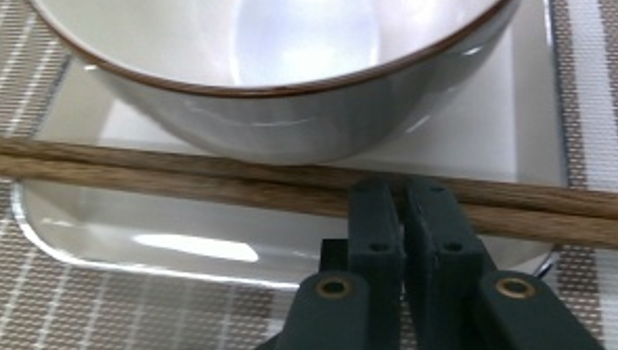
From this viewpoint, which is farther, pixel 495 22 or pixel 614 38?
pixel 614 38

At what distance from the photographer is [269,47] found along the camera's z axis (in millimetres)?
137

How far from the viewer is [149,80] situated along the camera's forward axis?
0.081m

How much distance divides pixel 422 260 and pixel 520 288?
1.7 centimetres

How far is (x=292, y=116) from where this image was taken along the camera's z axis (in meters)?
0.082

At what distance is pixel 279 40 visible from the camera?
136 millimetres

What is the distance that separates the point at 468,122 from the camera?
142mm

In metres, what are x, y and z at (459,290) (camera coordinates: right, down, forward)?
(0.025, 0.019, 0.072)

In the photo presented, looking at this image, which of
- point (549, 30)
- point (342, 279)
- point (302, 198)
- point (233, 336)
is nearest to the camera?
point (342, 279)

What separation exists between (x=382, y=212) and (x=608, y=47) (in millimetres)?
124

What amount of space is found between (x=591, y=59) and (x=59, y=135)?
185 millimetres

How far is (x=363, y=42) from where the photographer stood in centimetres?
13.3

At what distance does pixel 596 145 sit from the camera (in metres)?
0.136

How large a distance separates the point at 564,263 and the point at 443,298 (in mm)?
72

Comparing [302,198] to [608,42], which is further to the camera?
[608,42]

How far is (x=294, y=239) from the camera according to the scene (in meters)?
0.135

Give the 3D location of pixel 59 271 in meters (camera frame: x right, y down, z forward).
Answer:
(-0.074, 0.029, 0.142)

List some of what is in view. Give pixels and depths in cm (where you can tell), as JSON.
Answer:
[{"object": "white bowl", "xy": [256, 93], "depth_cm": 7.6}, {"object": "square white plate", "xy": [99, 219], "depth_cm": 14.6}, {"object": "white spoon", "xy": [304, 15]}]
